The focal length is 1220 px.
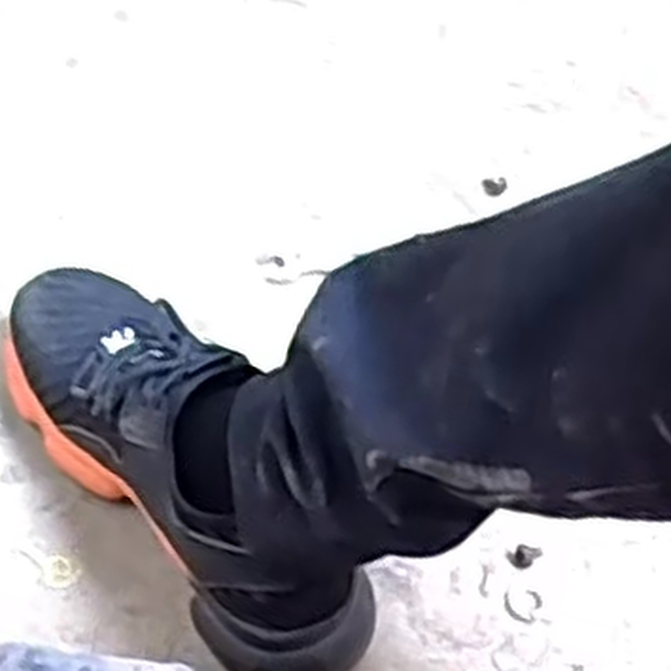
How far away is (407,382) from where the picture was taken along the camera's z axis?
0.46 meters

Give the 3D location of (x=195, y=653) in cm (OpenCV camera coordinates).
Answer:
(-7.1, 16.2, 62.0)

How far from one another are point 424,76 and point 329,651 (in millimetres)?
481

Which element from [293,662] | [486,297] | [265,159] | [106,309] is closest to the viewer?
[486,297]

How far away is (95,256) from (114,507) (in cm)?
18.0

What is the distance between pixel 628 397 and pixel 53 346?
0.35m

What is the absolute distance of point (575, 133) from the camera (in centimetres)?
90.0

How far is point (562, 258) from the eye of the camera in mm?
402

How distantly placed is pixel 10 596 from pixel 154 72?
0.42m

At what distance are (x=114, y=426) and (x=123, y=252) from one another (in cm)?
19.9

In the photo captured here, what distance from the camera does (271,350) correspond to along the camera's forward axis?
2.450 ft

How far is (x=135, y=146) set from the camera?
2.746 ft

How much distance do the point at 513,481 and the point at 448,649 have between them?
231mm

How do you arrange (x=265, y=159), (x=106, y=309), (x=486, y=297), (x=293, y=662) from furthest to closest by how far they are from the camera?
1. (x=265, y=159)
2. (x=106, y=309)
3. (x=293, y=662)
4. (x=486, y=297)

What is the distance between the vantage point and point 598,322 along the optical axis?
39.9cm

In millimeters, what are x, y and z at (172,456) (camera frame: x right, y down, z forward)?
(-76, 57, 569)

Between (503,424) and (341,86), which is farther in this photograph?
(341,86)

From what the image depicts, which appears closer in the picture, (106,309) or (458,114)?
(106,309)

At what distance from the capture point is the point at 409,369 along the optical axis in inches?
18.23

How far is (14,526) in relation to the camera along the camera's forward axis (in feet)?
2.14

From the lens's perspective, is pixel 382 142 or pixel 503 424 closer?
pixel 503 424

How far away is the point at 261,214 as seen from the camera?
80.1 cm

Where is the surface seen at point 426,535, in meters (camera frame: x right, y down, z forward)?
(0.037, 0.083, 0.508)
